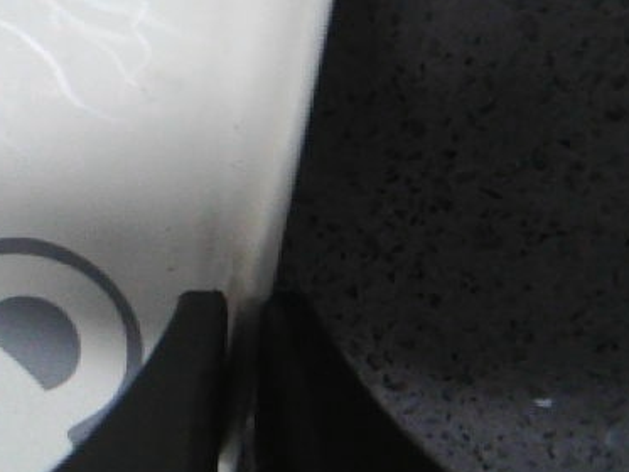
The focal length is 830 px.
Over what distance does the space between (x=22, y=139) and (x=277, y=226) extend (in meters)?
0.04

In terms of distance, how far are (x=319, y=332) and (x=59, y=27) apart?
0.207 feet

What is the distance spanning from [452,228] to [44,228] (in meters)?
0.07

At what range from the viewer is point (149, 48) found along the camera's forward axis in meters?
0.13

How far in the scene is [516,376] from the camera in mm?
154

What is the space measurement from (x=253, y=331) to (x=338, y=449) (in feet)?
0.17

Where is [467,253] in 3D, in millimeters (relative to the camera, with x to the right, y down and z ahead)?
(26, 3, 146)

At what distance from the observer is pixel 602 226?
5.68 inches

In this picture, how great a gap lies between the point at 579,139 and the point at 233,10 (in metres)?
0.06

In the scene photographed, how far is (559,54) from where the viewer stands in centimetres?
13.4

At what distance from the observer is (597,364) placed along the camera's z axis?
15.3 cm

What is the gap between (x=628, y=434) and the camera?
157 mm

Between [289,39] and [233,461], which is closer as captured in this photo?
[289,39]

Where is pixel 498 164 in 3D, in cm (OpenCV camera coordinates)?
(3.0, -1.2, 14.0)

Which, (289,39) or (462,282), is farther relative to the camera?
(462,282)

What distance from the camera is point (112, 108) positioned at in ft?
0.43

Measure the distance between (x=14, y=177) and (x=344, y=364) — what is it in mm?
66

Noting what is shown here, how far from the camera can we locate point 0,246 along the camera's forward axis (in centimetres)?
13.5

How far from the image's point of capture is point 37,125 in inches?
5.10

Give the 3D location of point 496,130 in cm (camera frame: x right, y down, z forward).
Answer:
(3.0, -1.7, 13.8)
